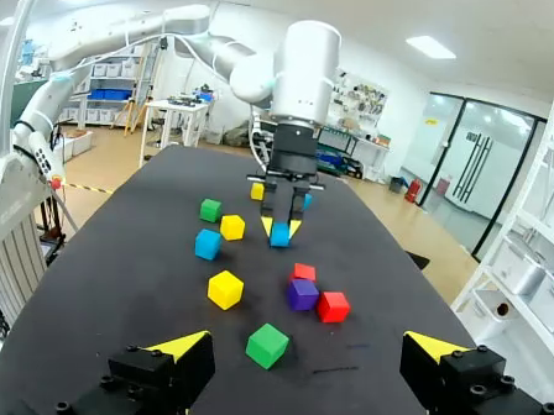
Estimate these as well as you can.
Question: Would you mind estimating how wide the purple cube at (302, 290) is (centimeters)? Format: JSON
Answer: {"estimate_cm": 4.1}

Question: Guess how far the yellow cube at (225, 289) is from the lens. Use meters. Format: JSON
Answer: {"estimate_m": 0.283}

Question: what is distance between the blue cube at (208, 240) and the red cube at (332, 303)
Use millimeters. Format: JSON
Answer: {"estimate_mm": 193}

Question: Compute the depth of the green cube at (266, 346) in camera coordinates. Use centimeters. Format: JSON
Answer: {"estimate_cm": 23.7}

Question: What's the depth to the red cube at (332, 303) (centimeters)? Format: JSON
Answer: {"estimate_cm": 32.8}

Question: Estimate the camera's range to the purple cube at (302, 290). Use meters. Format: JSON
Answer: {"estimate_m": 0.329}

